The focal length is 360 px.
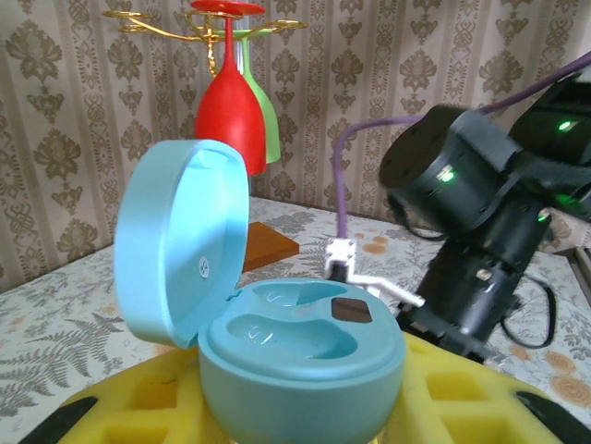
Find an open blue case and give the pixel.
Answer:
[305,356]

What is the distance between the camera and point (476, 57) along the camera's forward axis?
62.8cm

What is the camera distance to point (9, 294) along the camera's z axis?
463 millimetres

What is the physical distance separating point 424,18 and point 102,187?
63.4cm

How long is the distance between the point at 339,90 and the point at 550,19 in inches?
14.54

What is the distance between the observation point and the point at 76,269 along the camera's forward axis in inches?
20.79

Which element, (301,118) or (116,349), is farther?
(301,118)

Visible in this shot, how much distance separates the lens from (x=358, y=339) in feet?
0.21

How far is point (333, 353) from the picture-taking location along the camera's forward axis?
0.07 metres

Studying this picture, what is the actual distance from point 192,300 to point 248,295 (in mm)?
13

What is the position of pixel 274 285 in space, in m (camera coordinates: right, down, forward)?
(-0.006, 0.017, 0.096)

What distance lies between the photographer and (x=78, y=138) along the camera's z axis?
0.54m

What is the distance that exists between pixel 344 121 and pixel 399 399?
2.469 ft

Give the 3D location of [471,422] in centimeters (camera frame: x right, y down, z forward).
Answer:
(2.7, 3.1, 5.5)

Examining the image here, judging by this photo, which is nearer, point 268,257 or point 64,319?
point 64,319

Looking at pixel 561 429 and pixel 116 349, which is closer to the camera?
pixel 561 429

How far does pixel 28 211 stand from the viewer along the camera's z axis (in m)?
0.49

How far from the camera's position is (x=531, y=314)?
0.46m
